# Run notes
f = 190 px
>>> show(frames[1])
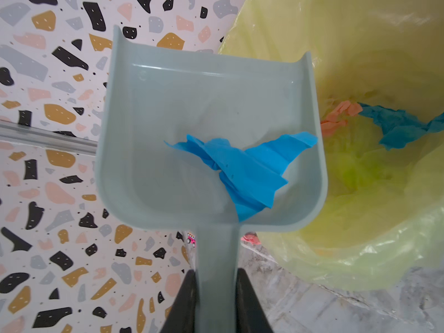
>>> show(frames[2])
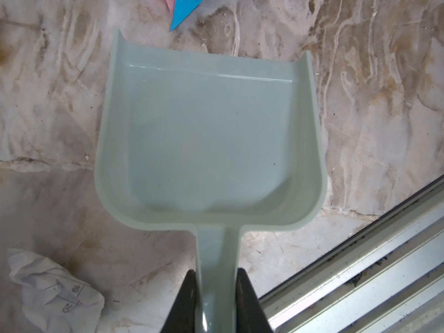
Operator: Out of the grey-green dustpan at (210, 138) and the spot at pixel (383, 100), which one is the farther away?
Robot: The spot at pixel (383, 100).
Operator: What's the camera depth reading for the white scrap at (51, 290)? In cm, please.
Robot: Roughly 12.1 cm.
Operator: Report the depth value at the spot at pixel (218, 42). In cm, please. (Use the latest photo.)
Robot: Roughly 14.6 cm.
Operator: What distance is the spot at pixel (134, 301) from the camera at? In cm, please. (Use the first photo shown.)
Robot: Roughly 45.4 cm.
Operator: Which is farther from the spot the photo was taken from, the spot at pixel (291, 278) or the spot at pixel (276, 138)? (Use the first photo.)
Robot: The spot at pixel (291, 278).
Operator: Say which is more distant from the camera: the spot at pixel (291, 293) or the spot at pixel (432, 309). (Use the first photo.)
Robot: The spot at pixel (291, 293).
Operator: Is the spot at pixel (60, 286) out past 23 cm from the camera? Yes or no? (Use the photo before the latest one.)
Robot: Yes.
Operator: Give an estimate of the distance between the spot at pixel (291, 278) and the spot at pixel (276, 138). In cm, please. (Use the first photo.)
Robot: Roughly 35.0 cm.
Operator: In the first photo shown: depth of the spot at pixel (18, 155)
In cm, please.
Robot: Roughly 43.0 cm.
